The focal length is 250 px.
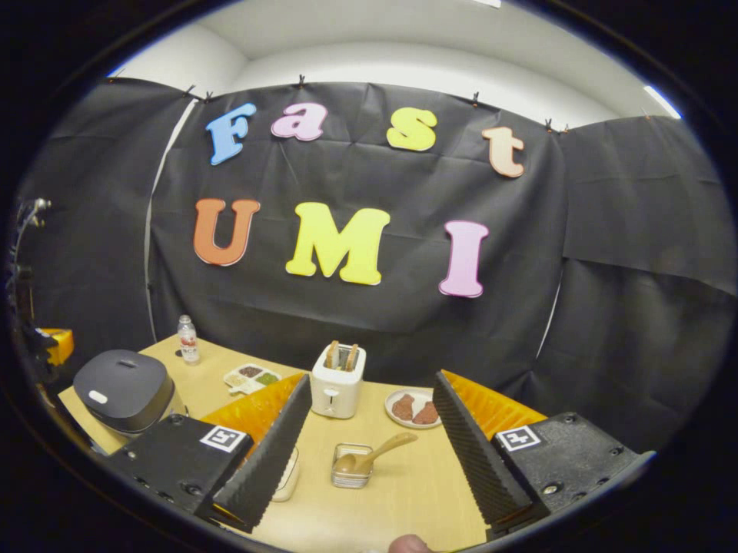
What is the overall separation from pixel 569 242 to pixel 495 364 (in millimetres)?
675

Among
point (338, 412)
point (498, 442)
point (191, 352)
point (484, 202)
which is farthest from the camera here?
point (484, 202)

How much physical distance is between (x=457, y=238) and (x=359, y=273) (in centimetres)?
39.9

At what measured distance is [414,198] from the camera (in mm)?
899

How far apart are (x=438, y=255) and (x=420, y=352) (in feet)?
1.400

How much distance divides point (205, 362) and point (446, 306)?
0.924 meters

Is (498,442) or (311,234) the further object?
(311,234)

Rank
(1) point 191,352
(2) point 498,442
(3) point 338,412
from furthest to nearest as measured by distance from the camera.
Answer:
1. (1) point 191,352
2. (3) point 338,412
3. (2) point 498,442

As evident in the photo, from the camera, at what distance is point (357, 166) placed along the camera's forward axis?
89.3cm

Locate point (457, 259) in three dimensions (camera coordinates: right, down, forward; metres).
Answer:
(0.328, -0.070, 0.878)

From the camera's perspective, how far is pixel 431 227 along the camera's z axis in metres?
0.898

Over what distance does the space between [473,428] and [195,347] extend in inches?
34.81

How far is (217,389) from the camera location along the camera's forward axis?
575mm

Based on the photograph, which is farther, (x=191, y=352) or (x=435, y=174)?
(x=435, y=174)

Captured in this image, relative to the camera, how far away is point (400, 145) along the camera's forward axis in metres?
0.876

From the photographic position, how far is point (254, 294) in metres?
0.918

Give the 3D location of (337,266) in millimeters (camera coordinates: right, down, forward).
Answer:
(-120, -41, 929)

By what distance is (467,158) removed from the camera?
0.859 metres

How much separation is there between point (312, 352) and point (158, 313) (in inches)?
32.77

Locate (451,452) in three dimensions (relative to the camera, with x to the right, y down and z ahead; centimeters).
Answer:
(20.5, 49.3, 44.1)

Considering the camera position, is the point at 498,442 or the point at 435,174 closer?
the point at 498,442

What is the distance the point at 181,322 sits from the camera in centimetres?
62.9

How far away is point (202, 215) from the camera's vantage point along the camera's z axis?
0.865 meters
